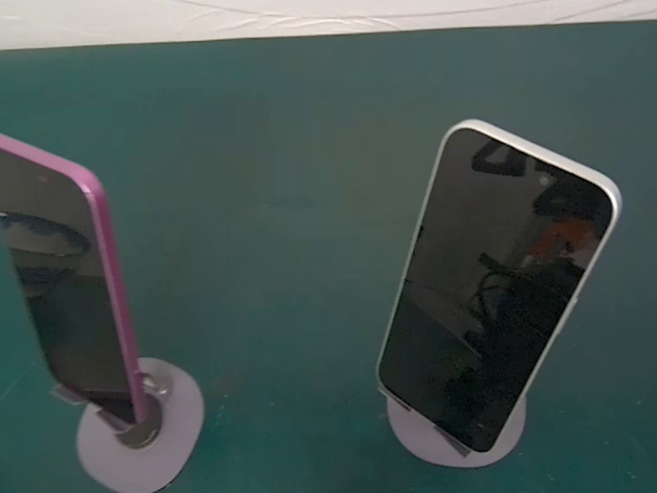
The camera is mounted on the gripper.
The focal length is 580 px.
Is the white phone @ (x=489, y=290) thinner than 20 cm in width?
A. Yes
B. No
A
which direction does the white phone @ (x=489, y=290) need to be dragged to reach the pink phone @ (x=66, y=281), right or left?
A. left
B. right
A
